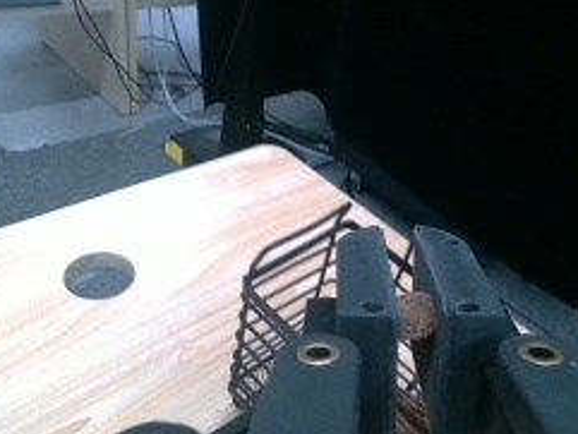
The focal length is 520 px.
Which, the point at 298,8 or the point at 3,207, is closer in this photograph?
the point at 3,207

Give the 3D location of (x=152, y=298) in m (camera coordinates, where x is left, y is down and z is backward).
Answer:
(0.101, 0.061, -0.398)

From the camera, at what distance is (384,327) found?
7.4 centimetres

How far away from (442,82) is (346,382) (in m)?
1.255

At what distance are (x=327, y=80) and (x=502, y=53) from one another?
0.584 metres

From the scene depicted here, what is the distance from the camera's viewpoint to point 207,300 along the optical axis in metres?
0.405

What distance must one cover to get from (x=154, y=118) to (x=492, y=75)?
1.054 meters

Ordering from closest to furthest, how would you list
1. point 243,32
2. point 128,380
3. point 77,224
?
point 128,380, point 77,224, point 243,32

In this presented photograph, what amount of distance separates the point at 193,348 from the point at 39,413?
9.8 centimetres

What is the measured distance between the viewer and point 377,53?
1.353 m

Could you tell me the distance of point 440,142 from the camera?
126.3 centimetres

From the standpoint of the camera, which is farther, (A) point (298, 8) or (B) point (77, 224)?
(A) point (298, 8)

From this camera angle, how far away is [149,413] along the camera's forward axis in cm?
32.8

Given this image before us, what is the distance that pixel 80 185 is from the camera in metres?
1.401

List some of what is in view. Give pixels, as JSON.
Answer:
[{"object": "basket", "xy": [284, 303]}]

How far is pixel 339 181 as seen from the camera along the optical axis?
1.640 m

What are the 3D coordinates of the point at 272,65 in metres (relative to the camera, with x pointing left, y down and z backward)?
(0.043, -0.426, -1.506)

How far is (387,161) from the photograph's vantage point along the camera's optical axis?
1.424 m
